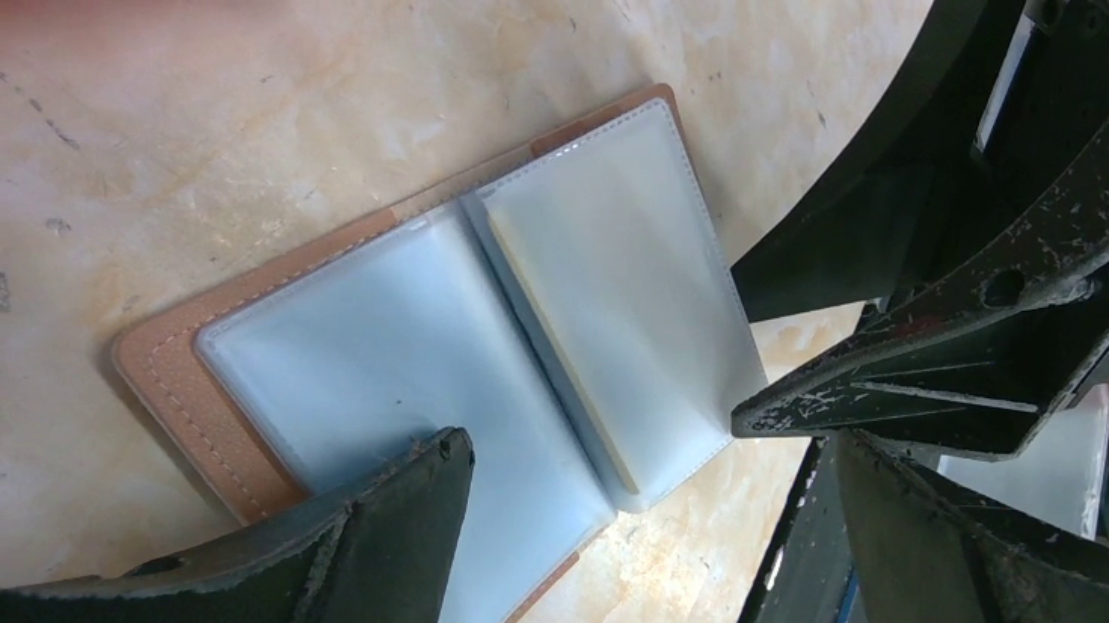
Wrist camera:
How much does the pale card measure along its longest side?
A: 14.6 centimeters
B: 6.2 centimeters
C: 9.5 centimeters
C

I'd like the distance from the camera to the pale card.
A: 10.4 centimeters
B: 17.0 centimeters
B

